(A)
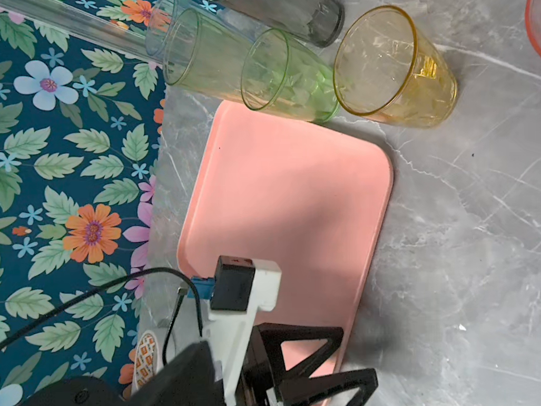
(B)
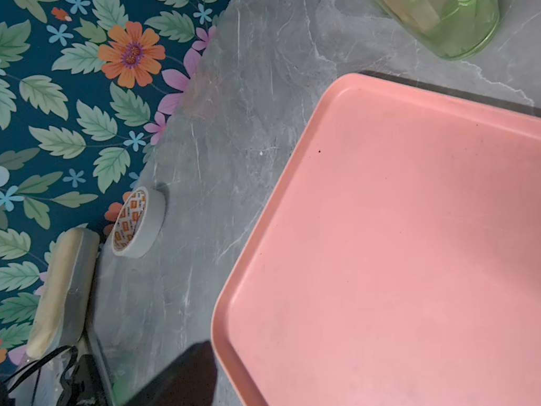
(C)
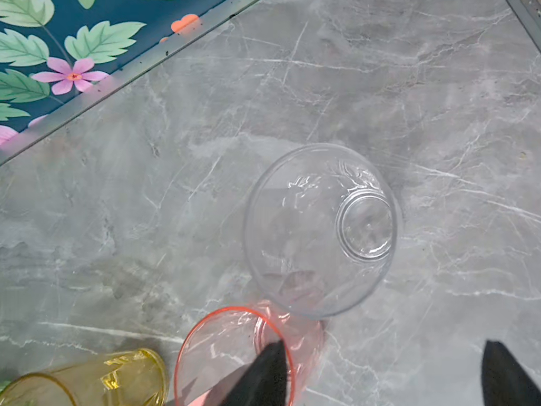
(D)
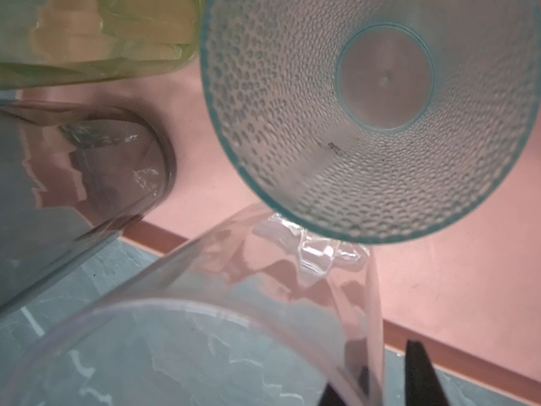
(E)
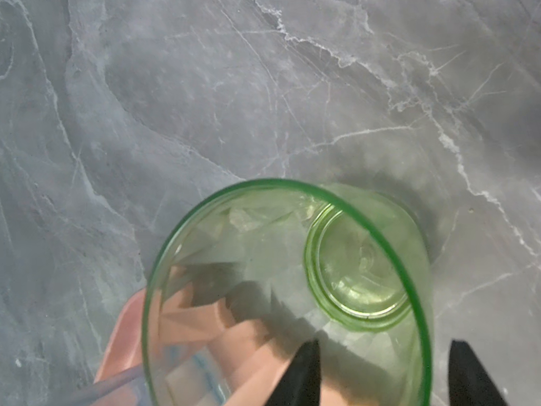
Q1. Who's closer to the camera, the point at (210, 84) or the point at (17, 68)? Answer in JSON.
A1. {"estimate": "point at (210, 84)"}

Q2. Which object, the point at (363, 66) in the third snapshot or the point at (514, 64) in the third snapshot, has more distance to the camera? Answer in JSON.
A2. {"estimate": "point at (363, 66) in the third snapshot"}

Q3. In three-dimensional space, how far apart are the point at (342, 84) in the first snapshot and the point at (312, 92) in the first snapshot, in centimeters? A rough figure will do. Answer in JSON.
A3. {"estimate_cm": 9}

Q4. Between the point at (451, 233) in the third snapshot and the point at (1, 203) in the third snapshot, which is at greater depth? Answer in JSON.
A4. {"estimate": "point at (1, 203) in the third snapshot"}

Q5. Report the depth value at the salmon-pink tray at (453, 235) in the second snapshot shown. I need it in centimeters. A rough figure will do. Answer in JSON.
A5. {"estimate_cm": 22}

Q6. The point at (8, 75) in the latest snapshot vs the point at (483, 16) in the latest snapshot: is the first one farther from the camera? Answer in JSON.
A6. {"estimate": true}

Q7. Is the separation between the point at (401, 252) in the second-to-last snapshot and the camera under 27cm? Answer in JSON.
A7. {"estimate": true}

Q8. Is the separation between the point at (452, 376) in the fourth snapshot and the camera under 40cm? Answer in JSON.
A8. {"estimate": true}

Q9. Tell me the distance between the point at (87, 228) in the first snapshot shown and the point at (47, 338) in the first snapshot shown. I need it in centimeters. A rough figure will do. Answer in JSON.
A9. {"estimate_cm": 18}

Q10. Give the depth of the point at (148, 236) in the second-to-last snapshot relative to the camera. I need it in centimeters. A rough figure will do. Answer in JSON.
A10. {"estimate_cm": 25}

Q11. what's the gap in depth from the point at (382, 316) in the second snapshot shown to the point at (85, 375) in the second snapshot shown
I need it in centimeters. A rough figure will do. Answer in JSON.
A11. {"estimate_cm": 31}

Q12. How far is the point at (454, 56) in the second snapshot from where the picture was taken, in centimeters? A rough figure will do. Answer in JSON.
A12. {"estimate_cm": 24}

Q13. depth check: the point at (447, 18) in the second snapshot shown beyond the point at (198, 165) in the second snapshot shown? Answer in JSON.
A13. {"estimate": false}

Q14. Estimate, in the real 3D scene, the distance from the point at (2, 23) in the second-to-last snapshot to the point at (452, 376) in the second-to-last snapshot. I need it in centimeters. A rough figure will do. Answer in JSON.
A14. {"estimate_cm": 26}

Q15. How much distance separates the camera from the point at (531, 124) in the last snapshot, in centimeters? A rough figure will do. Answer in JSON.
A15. {"estimate_cm": 13}

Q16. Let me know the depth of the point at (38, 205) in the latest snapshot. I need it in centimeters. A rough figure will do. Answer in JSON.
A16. {"estimate_cm": 29}

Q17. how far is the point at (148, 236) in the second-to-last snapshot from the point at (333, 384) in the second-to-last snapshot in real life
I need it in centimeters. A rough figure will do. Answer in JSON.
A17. {"estimate_cm": 19}

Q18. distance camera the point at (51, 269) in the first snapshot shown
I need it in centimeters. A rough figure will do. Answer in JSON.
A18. {"estimate_cm": 81}

